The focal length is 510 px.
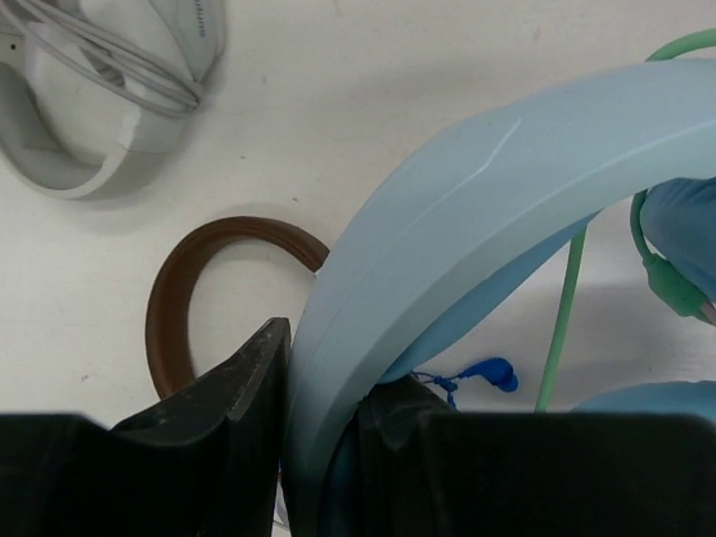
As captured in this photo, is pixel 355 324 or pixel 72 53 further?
pixel 72 53

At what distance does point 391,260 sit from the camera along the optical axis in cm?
8.7

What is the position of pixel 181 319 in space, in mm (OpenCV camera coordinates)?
(-125, 36, 354)

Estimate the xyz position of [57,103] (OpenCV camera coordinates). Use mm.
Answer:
(-230, -127, 376)

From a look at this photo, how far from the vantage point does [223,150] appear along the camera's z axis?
0.343 metres

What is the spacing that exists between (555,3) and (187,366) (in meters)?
0.325

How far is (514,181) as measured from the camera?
0.262ft

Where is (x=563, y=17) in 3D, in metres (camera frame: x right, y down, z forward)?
(0.113, -0.138, 0.282)

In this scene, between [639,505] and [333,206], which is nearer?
[639,505]

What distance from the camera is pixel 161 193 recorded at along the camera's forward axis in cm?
35.9

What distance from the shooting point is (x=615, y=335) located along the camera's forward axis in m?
0.286

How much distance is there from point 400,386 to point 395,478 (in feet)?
0.151

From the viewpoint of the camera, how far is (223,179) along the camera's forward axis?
345mm

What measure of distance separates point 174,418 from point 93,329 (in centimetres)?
35.7

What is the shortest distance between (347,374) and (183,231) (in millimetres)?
296

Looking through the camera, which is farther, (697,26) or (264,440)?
(697,26)

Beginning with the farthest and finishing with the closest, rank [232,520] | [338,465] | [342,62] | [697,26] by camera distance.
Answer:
[342,62]
[697,26]
[338,465]
[232,520]

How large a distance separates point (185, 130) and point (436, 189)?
0.306 metres

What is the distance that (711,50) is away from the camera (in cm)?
26.4

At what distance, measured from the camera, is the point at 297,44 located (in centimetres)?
32.3

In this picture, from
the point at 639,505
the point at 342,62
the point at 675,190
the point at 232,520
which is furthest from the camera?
the point at 342,62

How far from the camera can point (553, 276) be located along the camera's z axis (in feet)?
0.961

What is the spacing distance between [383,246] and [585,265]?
23.3 centimetres
